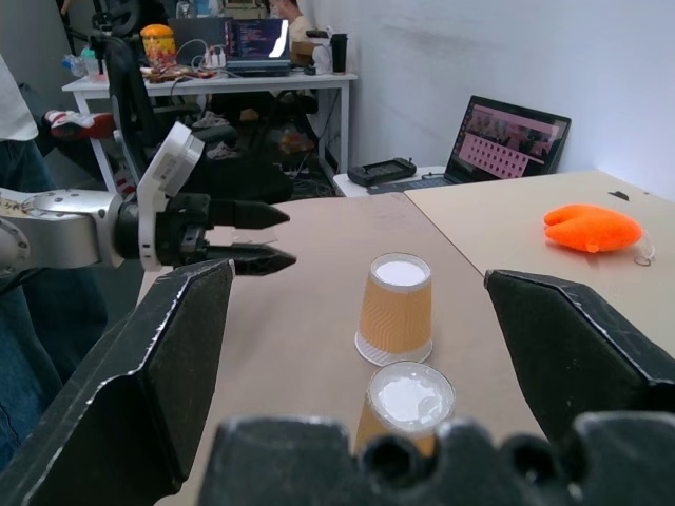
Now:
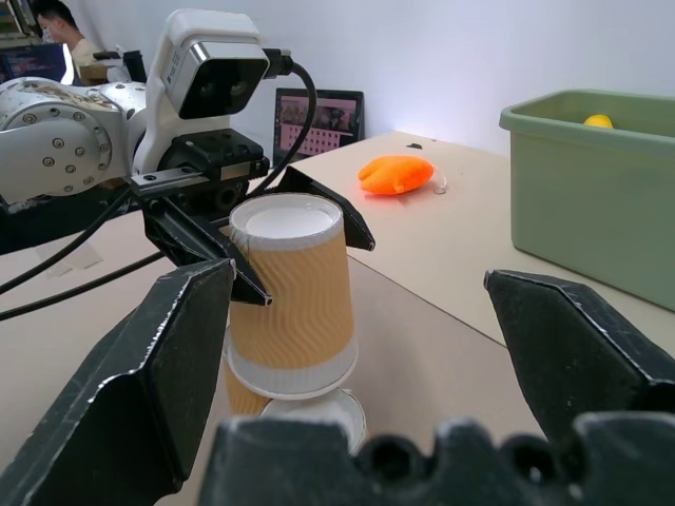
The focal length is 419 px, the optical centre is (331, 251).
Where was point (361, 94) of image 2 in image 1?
[568, 121]
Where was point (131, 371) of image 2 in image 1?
on the gripper
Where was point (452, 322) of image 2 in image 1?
hidden
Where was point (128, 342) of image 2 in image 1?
on the gripper
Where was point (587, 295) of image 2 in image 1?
on the gripper
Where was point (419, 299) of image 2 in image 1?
hidden
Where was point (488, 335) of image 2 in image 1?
out of view
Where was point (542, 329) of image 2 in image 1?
on the gripper
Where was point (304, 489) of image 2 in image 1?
on the gripper
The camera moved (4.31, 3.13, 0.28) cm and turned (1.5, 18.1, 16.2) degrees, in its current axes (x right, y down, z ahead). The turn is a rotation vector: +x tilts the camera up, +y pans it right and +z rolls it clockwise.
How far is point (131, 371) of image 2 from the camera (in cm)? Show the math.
In image 1: it moves with the camera, so can't triangulate
Estimated depth ≈ 5.7 cm
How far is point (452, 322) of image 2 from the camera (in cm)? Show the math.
In image 1: hidden, so can't triangulate
Estimated depth ≈ 37.3 cm
